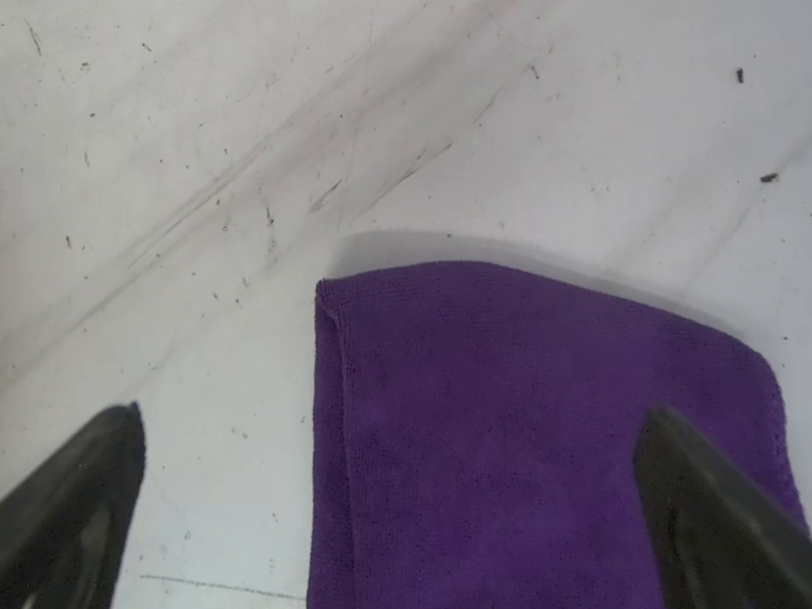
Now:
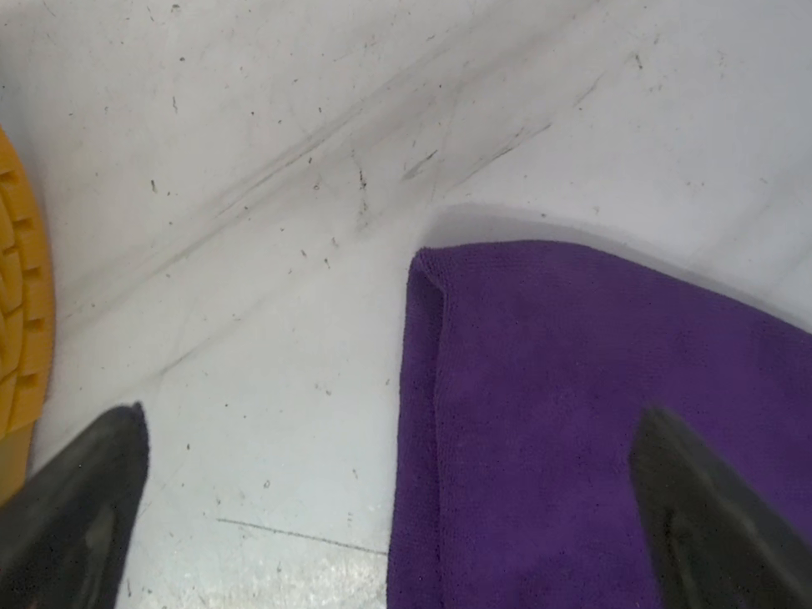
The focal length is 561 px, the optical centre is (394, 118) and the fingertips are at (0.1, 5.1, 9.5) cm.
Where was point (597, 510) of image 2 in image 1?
[517, 537]
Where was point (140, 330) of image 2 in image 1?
[60, 388]
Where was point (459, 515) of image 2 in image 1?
[372, 554]
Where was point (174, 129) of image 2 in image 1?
[87, 184]
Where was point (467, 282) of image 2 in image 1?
[361, 311]
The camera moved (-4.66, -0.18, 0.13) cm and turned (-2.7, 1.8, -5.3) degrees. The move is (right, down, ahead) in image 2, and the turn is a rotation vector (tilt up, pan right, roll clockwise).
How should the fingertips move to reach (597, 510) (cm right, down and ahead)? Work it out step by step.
Same point in image 1: (517, 537)
Lens distortion: small
Without the rotation = (517, 537) rotated by (2.7, -1.8, 5.3) degrees = (458, 503)
Parallax in x = 458 − 597 = -139 px
Pixels from centre = 458 − 394 = 64 px
Depth = (focal length × move right − pixels from centre × move ahead) ÷ parallax = (561 × (-4.66) − 64 × 0.13) ÷ (-139) = (-2614.26 − 8.32) ÷ (-139) = -2622.58 ÷ (-139) = 18.9 cm
Right of the camera ≈ 6.8 cm
Down from the camera ≈ 12.4 cm
From the fingertips = (right, down, depth) − fingertips = (6.8, 12.4, 18.9) − (0.1, 5.1, 9.5) = (6.7, 7.3, 9.4) cm
Is that point where the fingertips would close? no
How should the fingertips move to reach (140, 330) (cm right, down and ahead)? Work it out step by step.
Same point in image 1: (60, 388)
Lens distortion: small
Without the rotation = (60, 388) rotated by (2.7, -1.8, 5.3) degrees = (20, 329)
Parallax in x = 20 − 140 = -120 px
Pixels from centre = 20 − 394 = -374 px
Depth = (focal length × move right − pixels from centre × move ahead) ÷ parallax = (561 × (-4.66) − (-374) × 0.13) ÷ (-120) = (-2614.26 − (-48.62)) ÷ (-120) = -2565.64 ÷ (-120) = 21.4 cm
Right of the camera ≈ -9.7 cm
Down from the camera ≈ 7.5 cm
From the fingertips = (right, down, depth) − fingertips = (-9.7, 7.5, 21.4) − (0.1, 5.1, 9.5) = (-9.8, 2.4, 11.9) cm
Is that point where the fingertips would close? no
